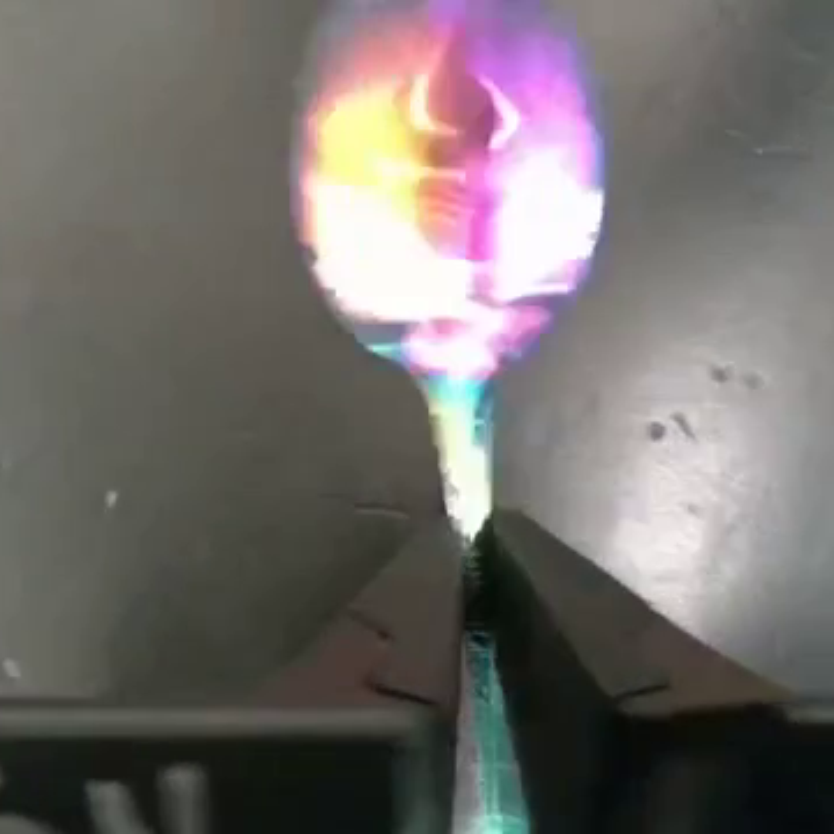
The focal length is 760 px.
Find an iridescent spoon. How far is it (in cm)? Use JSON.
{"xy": [450, 149], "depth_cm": 9.9}
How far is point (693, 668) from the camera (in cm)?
6.6
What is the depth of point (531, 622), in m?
0.082
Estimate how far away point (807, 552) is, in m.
0.105
